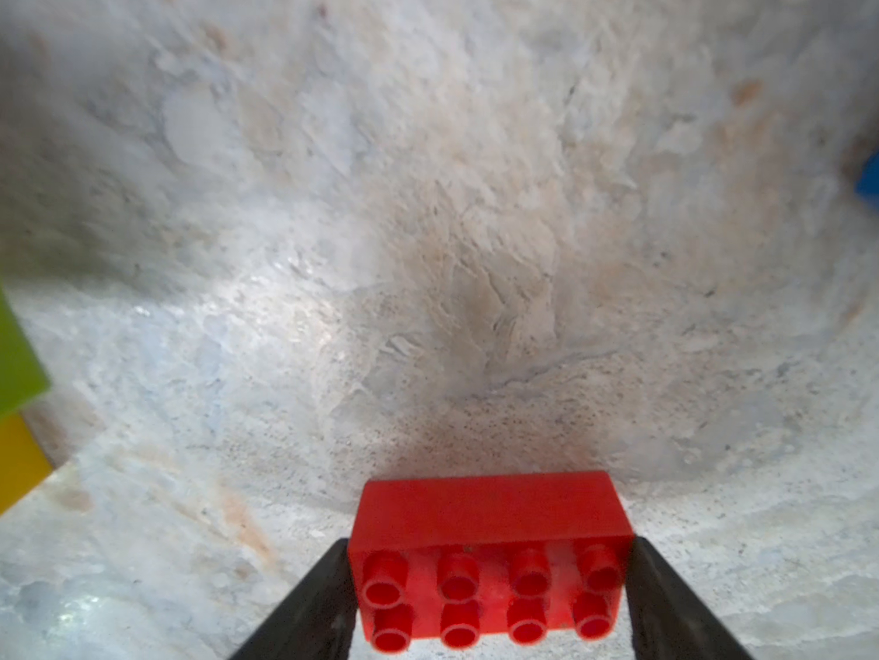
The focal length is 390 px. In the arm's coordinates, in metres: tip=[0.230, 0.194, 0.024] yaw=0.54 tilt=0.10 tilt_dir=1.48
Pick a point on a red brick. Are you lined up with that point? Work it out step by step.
Red brick: at (488, 541)
Spot straight below the gripper: (488, 554)
Gap right in the picture ≈ 0.000 m
Gap up in the picture ≈ 0.009 m
Picture right, in the arm's axes = (cos(yaw), sin(yaw)) = (cos(0.54), sin(0.54)) = (0.858, 0.514)
Picture up, in the arm's axes = (-sin(yaw), cos(yaw)) = (-0.514, 0.858)
Move = gap right * picture right + gap up * picture up = 0.000 * (0.858, 0.514) + 0.009 * (-0.514, 0.858) = (-0.005, 0.008) m
New position = tip + move = (0.230, 0.194) + (-0.005, 0.008) = (0.225, 0.202) m
Distance to move = sqrt((-0.005)^2 + 0.008^2) = 0.009 m
Lined up (within 0.02 m)? 0.009 < 0.02, so yes
